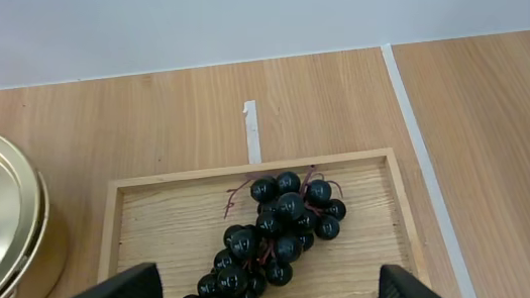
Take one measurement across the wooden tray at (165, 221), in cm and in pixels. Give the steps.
True size ≈ 25.8 cm
Edge pixels: (99, 279), (417, 238)
Size in pixels = √((417 − 99)² + (279 − 238)²) = 321 px
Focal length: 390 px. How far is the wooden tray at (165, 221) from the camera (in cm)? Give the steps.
Depth = focal length × true size ÷ size in pixels = 390 × 25.8 ÷ 321 = 31.3 cm
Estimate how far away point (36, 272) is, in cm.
29.4
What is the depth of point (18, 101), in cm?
42.2
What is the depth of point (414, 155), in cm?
38.9
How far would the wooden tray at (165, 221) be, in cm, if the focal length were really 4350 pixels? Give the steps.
Depth = focal length × true size ÷ size in pixels = 4350 × 25.8 ÷ 321 = 349.6 cm
